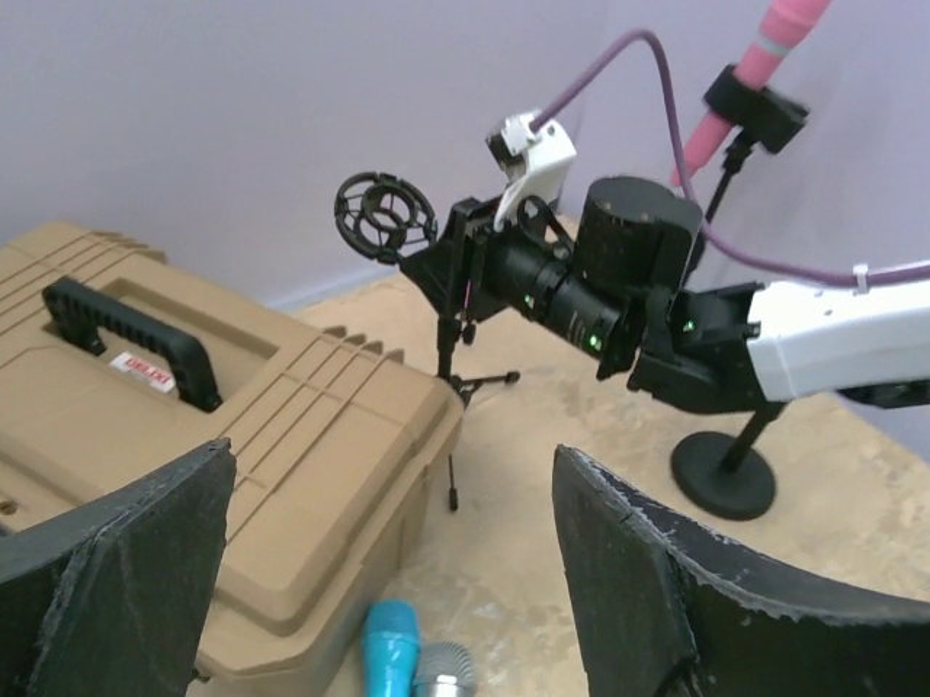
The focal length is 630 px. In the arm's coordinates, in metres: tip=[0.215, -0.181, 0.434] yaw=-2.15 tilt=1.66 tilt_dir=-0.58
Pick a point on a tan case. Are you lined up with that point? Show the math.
Tan case: at (22, 424)
Where the gripper would land if lowered vertically: below the image
Gap right in the image ≈ -0.250 m
Gap up in the image ≈ 0.176 m
Image right, in the arm's axes = (cos(yaw), sin(yaw)) = (cos(-2.15), sin(-2.15)) = (-0.547, -0.837)
Image up, in the arm's axes = (-sin(yaw), cos(yaw)) = (0.837, -0.547)
Move = gap right * image right + gap up * image up = -0.250 * (-0.547, -0.837) + 0.176 * (0.837, -0.547) = (0.284, 0.113) m
Target = tip + move = (0.215, -0.181) + (0.284, 0.113) = (0.499, -0.068) m
Distance to move = sqrt(0.284^2 + 0.113^2) = 0.306 m
Lined up (within 0.02 m)? 0.306 >= 0.02, so no
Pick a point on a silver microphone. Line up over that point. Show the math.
Silver microphone: at (446, 667)
Where the gripper would land if lowered vertically: below the image
Gap right in the image ≈ 0.036 m
Gap up in the image ≈ 0.094 m
Image right, in the arm's axes = (cos(yaw), sin(yaw)) = (cos(-2.15), sin(-2.15)) = (-0.547, -0.837)
Image up, in the arm's axes = (-sin(yaw), cos(yaw)) = (0.837, -0.547)
Move = gap right * image right + gap up * image up = 0.036 * (-0.547, -0.837) + 0.094 * (0.837, -0.547) = (0.059, -0.082) m
Target = tip + move = (0.215, -0.181) + (0.059, -0.082) = (0.274, -0.263) m
Distance to move = sqrt(0.059^2 + (-0.082)^2) = 0.101 m
Lined up already (within 0.02 m)? 0.101 >= 0.02, so no
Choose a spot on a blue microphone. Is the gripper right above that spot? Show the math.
Blue microphone: at (390, 632)
Where the gripper would land if lowered vertically: below the image
Gap right in the image ≈ -0.008 m
Gap up in the image ≈ 0.119 m
Image right, in the arm's axes = (cos(yaw), sin(yaw)) = (cos(-2.15), sin(-2.15)) = (-0.547, -0.837)
Image up, in the arm's axes = (-sin(yaw), cos(yaw)) = (0.837, -0.547)
Move = gap right * image right + gap up * image up = -0.008 * (-0.547, -0.837) + 0.119 * (0.837, -0.547) = (0.104, -0.058) m
Target = tip + move = (0.215, -0.181) + (0.104, -0.058) = (0.319, -0.239) m
Distance to move = sqrt(0.104^2 + (-0.058)^2) = 0.119 m
Lined up (within 0.02 m)? 0.119 >= 0.02, so no
